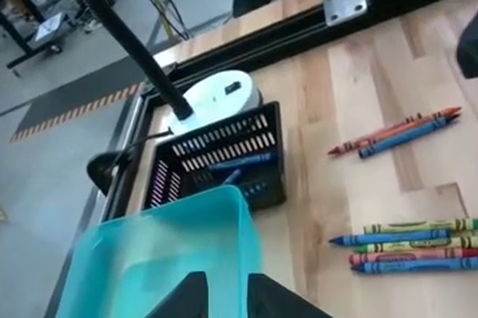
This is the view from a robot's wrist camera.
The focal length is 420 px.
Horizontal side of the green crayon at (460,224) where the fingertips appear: left
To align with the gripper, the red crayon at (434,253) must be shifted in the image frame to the left.
